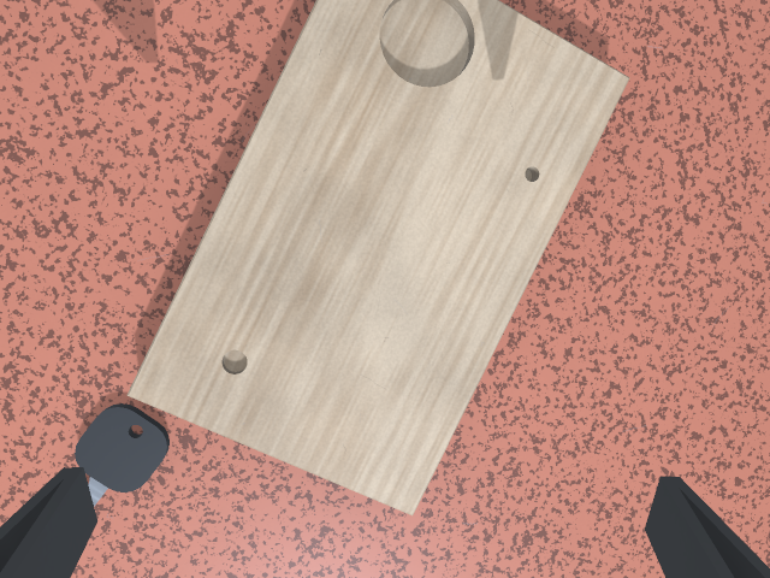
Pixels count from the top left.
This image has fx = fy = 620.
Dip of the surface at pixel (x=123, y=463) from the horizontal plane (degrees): 0
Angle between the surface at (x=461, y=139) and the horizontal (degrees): 0
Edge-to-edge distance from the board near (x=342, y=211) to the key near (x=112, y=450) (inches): 0.3
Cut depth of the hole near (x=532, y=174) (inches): 0.2
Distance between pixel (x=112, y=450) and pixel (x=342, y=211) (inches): 3.7
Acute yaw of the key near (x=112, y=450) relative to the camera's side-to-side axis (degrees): 52
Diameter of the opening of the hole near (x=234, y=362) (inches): 0.3
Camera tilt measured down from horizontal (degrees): 81
